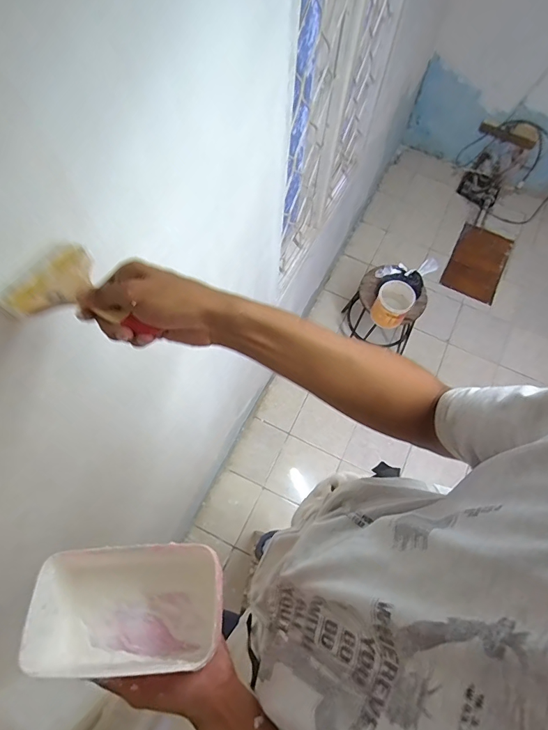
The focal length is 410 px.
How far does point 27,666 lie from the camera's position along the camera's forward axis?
38.1 cm

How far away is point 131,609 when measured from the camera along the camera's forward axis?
462 mm

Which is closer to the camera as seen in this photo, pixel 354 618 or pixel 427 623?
pixel 427 623

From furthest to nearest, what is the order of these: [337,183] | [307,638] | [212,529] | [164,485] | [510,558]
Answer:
[212,529], [337,183], [164,485], [307,638], [510,558]

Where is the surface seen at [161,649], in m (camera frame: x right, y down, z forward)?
(-0.121, 0.306, 0.440)

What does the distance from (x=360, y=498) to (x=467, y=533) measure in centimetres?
21.3

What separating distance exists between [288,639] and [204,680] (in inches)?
3.90

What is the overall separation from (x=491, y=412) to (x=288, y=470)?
1.81m

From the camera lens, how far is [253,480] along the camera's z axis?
2.00 m

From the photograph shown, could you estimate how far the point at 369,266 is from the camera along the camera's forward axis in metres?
2.66

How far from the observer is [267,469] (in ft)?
6.67

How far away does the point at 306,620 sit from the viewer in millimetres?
392

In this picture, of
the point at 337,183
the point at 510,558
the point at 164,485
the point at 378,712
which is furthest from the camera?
the point at 337,183

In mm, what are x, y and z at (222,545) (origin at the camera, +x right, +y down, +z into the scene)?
(-239, 839, 1906)

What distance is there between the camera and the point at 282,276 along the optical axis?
161.5 centimetres

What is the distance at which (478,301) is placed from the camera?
8.073 feet

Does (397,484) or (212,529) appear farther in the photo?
(212,529)

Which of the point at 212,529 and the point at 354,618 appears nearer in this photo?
the point at 354,618

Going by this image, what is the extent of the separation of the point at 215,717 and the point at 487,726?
31.8 centimetres

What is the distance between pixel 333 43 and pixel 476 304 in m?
1.81

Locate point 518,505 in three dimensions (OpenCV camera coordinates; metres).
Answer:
(0.153, 0.088, 0.256)

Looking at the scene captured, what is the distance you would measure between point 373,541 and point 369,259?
2547 millimetres

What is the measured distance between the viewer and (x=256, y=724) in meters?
0.40
